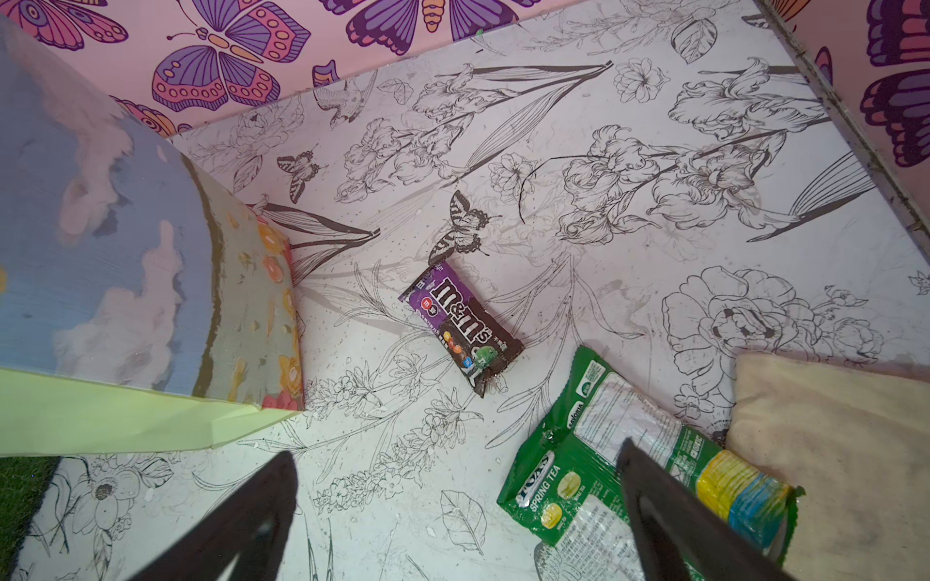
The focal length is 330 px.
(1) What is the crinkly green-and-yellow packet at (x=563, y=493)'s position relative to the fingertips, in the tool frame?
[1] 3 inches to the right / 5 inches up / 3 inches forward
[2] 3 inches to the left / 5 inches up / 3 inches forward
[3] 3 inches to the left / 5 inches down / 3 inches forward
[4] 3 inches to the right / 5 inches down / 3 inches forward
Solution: 4
